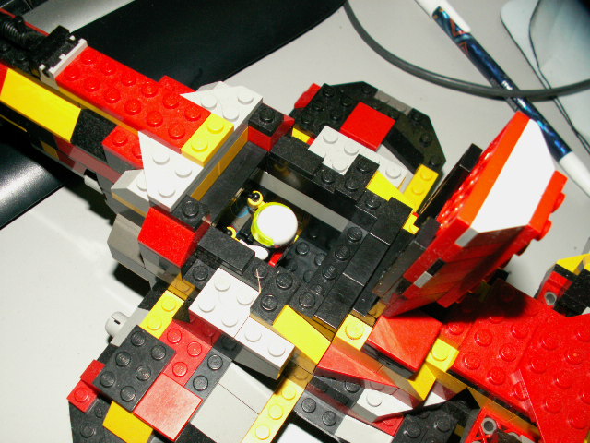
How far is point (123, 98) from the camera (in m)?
0.18
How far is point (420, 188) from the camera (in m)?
0.22
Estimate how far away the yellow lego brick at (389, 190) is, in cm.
20.0
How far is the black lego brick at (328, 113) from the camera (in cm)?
24.0
